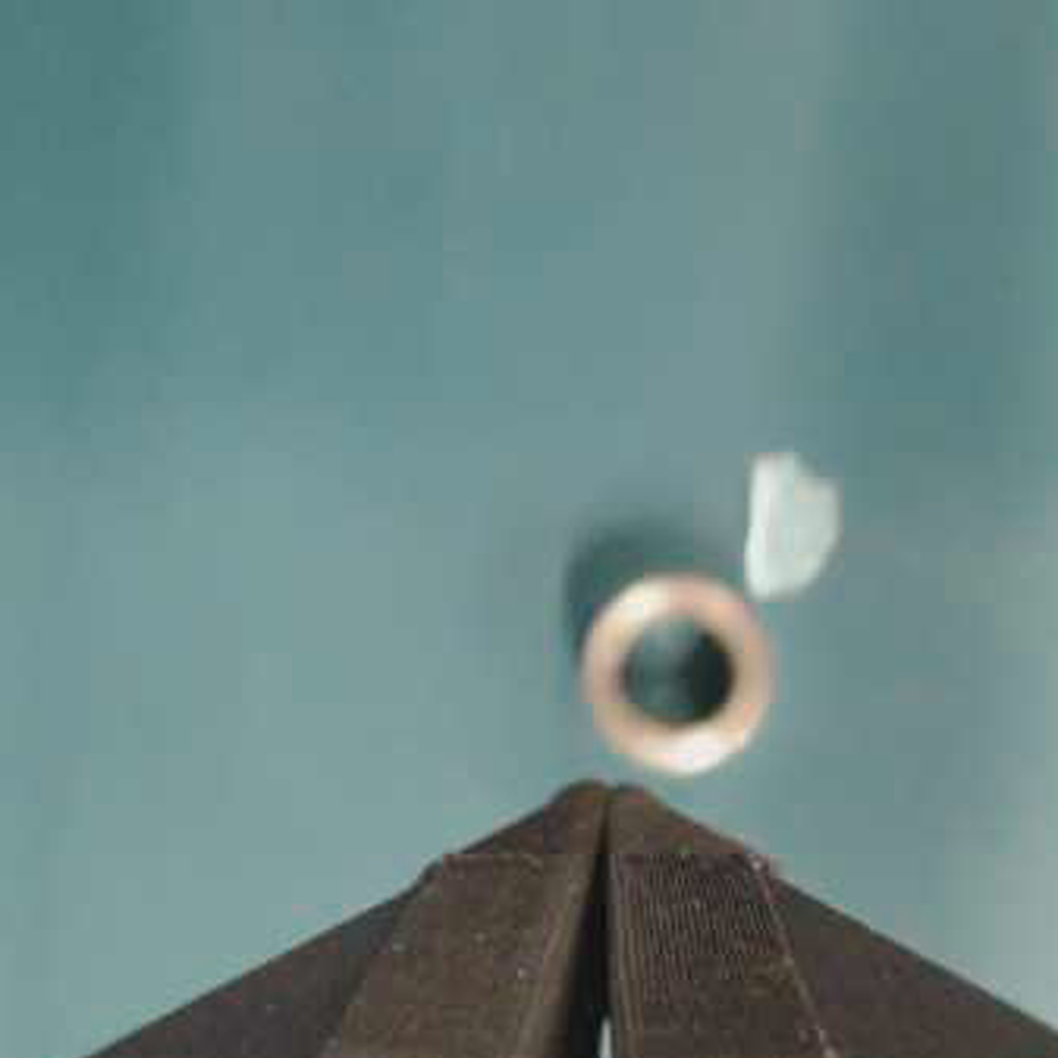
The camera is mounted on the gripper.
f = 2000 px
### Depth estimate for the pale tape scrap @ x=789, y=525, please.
I'd estimate 26.2 cm.

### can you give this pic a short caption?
a robot gripper near a small copper-coloured ring and a pale scrap on a teal surface.

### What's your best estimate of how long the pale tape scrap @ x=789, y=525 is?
1.8 cm.

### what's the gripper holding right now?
nothing

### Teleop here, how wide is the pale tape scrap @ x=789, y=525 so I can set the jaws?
Something like 1.3 cm.

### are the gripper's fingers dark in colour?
yes, dark brown

